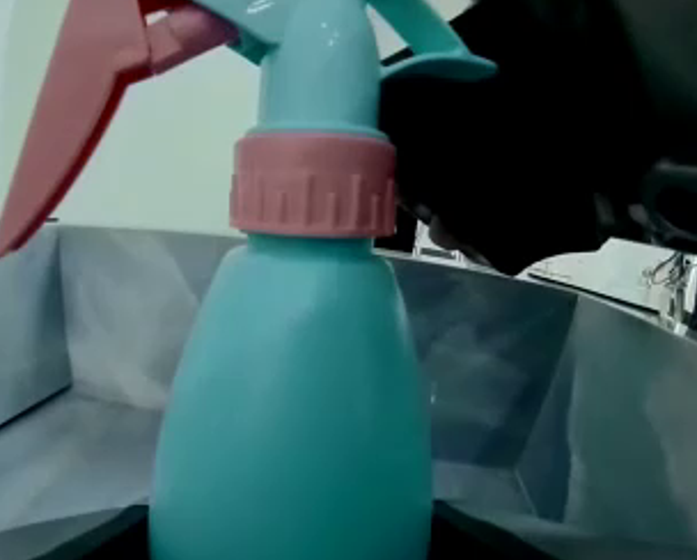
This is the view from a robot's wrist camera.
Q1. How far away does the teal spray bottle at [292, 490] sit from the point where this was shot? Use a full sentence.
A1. The distance from the camera to the teal spray bottle at [292, 490] comes out to 0.050 m.

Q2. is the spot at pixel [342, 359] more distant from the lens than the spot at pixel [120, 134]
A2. No

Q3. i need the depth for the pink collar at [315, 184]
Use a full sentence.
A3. The distance from the camera to the pink collar at [315, 184] comes out to 0.061 m.

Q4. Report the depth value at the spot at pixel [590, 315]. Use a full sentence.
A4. The spot at pixel [590, 315] appears at a camera distance of 0.172 m.

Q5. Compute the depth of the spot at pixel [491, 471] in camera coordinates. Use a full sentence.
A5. The spot at pixel [491, 471] is at a depth of 0.202 m.

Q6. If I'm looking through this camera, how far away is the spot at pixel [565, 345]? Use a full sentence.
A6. The z-distance from the camera to the spot at pixel [565, 345] is 0.190 m.

